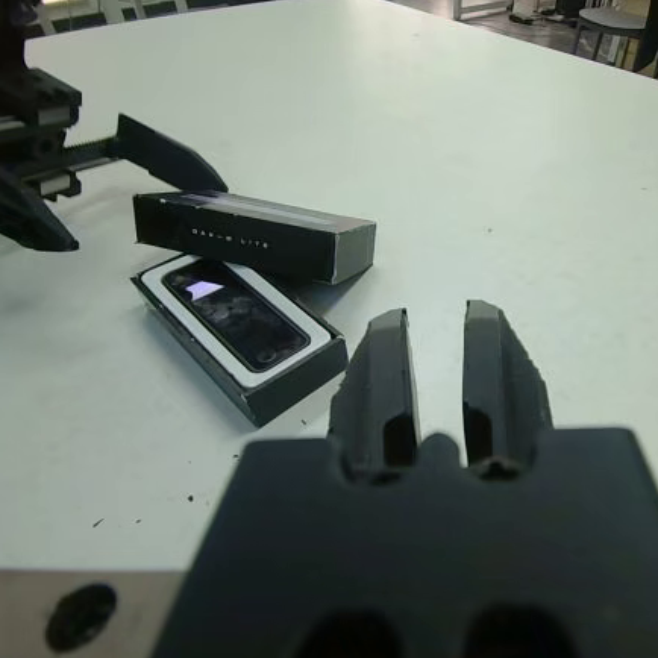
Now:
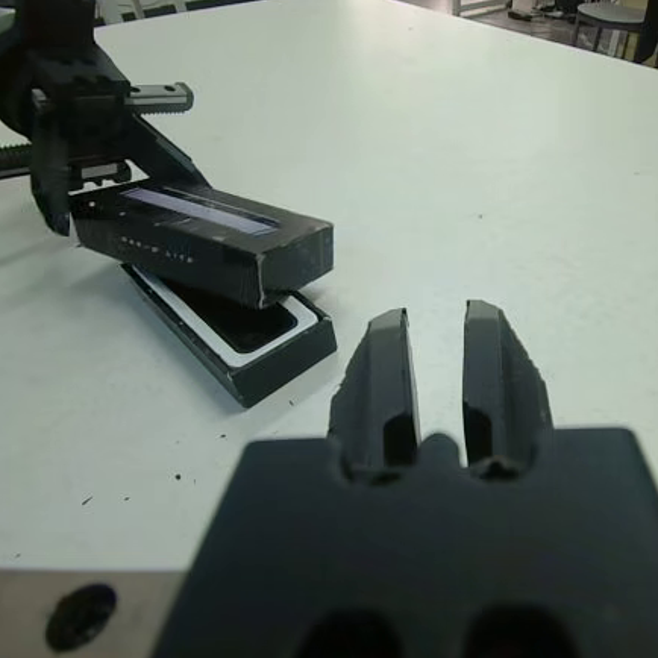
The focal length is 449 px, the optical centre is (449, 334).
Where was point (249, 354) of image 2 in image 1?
[262, 373]
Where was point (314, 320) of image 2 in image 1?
[327, 338]
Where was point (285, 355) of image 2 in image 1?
[298, 374]
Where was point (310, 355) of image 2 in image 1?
[322, 373]
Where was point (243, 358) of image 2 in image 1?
[256, 378]
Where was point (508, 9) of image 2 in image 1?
[509, 12]
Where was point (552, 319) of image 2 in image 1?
[562, 337]
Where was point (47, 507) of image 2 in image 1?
[58, 527]
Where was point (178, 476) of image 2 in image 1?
[190, 498]
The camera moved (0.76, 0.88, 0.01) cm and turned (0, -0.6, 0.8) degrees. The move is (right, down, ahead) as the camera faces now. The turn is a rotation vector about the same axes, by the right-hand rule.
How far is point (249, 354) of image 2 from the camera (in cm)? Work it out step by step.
In image 1: (262, 373)
Lens distortion: small
With the camera's turn undone = (262, 373) rotated by (0, 0.6, -0.8) degrees = (268, 375)
Parallax in y = 375 - 354 = 21 px
Pixels from centre = 375 - 334 = 41 px
Depth = (focal length × move down - pixels from centre × move ahead) / parallax = (449 × 0.88 - 41 × 0.01) / 21 = (395.12 - 0.41) / 21 = 394.71 / 21 = 18.8 cm
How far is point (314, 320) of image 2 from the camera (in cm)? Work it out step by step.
In image 1: (327, 338)
Lens distortion: small
With the camera's turn undone = (327, 338) rotated by (0, 0.6, -0.8) degrees = (332, 340)
Parallax in y = 340 - 320 = 20 px
Pixels from centre = 340 - 334 = 6 px
Depth = (focal length × move down - pixels from centre × move ahead) / parallax = (449 × 0.88 - 6 × 0.01) / 20 = (395.12 - 0.06) / 20 = 395.06 / 20 = 19.8 cm
